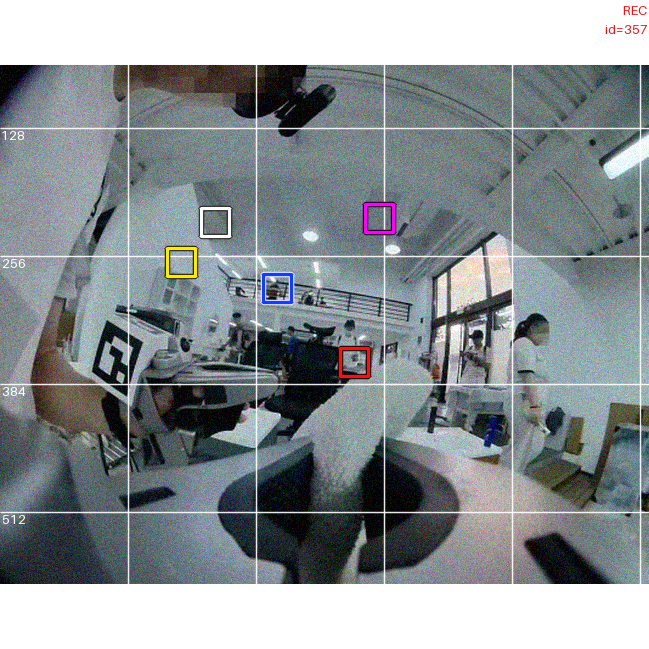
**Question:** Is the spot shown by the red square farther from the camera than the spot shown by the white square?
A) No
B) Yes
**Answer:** A)

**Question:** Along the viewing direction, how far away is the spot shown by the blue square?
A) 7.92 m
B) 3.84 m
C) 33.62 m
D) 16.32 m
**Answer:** A)

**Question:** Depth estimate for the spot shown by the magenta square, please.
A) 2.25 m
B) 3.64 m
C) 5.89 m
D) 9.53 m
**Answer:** C)

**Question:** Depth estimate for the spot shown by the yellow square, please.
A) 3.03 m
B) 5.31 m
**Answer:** A)

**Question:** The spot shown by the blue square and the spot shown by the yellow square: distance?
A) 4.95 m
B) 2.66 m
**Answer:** A)

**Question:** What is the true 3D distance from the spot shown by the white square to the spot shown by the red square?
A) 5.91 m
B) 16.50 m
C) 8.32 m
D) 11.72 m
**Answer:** C)

